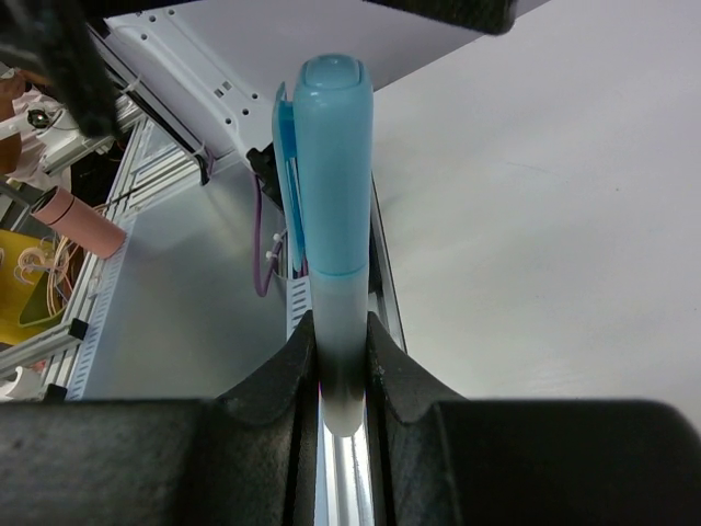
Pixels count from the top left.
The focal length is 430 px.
Prompt: I want to know how far point (520,254) is from the camera. I need it in centimetres. Use a full sentence.
Response: Point (520,254) appears at a camera distance of 39.3 centimeters.

Prompt: I want to know how far point (298,25) is from the camera. I need it in centimetres. Use a full sentence.
Response: Point (298,25) appears at a camera distance of 62.7 centimeters.

Prompt: I want to know how far point (532,503) is from the camera. I need it in centimetres. Use a full sentence.
Response: Point (532,503) appears at a camera distance of 3.0 centimeters.

Prompt: I want to know how far point (553,300) is from the camera. I need it in centimetres. Use a full sentence.
Response: Point (553,300) appears at a camera distance of 35.7 centimeters.

